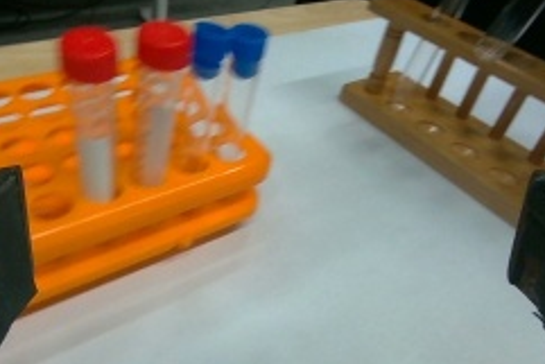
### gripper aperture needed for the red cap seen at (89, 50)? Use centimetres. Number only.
1.7

